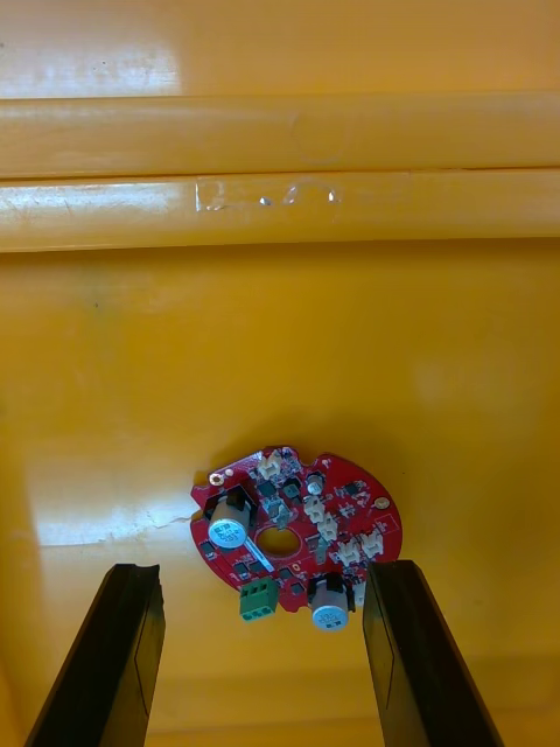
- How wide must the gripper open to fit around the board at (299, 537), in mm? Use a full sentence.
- The width across the board at (299, 537) works out to 92 millimetres.
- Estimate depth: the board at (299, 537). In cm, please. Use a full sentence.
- The range from the camera to the board at (299, 537) is 20 centimetres.
